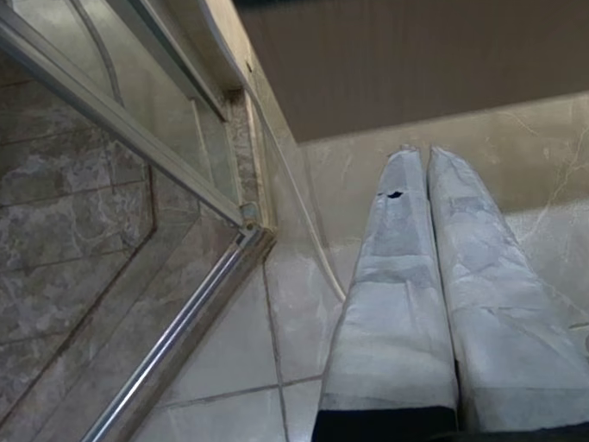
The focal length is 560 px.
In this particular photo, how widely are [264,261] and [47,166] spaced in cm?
27.9

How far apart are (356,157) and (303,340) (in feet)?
0.735

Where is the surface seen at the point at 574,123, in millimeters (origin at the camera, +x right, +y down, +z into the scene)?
(347, -120, 650)

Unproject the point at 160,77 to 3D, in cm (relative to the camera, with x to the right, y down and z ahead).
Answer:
(-10.6, -11.6, 46.4)

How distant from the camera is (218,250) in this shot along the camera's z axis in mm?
626

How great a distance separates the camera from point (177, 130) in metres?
0.464

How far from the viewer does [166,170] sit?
0.401m

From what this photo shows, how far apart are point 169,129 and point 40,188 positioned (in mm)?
318

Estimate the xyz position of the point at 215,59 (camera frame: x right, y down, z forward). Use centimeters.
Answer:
(-8.2, -16.8, 59.6)

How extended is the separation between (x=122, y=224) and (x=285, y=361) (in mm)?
242

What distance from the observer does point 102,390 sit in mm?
612

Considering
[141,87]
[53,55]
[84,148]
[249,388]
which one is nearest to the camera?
[53,55]

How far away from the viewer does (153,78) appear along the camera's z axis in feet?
1.448

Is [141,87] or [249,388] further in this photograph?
[249,388]

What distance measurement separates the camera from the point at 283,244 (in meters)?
0.663

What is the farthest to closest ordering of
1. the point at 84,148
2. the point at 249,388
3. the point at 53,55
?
the point at 84,148
the point at 249,388
the point at 53,55

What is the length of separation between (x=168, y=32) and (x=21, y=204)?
0.322 meters

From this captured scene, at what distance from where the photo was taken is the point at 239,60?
0.623 m

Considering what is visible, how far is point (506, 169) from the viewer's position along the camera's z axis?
650 mm

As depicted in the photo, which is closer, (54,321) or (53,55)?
(53,55)

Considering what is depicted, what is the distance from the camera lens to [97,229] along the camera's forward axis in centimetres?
66.9

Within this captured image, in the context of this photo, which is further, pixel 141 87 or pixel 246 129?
pixel 246 129

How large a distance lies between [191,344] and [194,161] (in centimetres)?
23.0
